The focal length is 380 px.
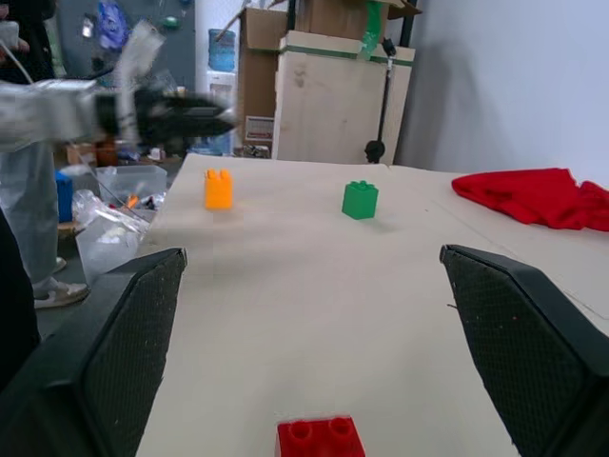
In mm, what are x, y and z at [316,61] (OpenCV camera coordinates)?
(59, -514, 1161)

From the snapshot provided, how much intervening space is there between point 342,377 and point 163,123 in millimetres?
272

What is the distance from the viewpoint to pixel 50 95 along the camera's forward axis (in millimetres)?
361

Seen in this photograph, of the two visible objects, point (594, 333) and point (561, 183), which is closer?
point (594, 333)

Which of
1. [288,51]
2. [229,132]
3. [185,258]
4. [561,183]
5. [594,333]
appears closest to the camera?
[594,333]

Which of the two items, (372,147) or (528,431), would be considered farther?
(372,147)

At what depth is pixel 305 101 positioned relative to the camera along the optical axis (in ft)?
3.956

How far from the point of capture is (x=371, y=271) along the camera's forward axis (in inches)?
13.86

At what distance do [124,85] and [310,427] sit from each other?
329mm

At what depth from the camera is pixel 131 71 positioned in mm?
343

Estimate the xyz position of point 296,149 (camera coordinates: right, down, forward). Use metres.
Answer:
(-0.003, -0.260, 1.265)

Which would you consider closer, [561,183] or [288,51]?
[561,183]

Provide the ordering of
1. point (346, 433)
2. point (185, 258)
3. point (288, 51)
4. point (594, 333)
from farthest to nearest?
point (288, 51)
point (346, 433)
point (185, 258)
point (594, 333)

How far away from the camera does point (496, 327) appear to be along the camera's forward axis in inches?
3.07

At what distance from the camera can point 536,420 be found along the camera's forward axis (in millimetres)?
66

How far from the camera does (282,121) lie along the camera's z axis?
1.225 metres

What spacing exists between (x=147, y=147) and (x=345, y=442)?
1.049 ft

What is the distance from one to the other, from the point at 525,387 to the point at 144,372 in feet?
0.239

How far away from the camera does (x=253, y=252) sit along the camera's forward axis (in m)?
0.369

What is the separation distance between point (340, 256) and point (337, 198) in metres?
0.195

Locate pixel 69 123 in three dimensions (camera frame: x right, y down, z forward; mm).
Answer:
(-223, -103, 368)

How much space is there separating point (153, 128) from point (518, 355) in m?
0.352

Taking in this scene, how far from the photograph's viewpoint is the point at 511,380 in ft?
0.239
